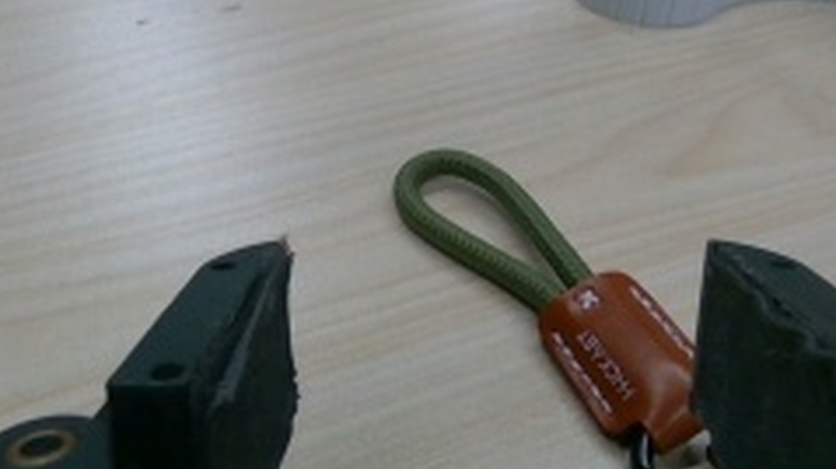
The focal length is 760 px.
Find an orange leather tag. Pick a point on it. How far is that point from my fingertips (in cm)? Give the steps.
Where the fingertips would meet: pixel (502, 291), depth ≈ 11.4 cm
Orange leather tag: pixel (613, 341), depth ≈ 15.6 cm
Ahead = object depth − fingertip depth = 15.6 − 11.4 = 4.2 cm
Right of the fingertips ≈ 2.7 cm
Down from the fingertips ≈ 1.3 cm
Distance = √(ahead² + right² + down²) = √(4.2² + 2.7² + 1.3²) = 5.2 cm
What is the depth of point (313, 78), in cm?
25.3
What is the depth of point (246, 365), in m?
0.08
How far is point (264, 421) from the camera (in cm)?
8.7
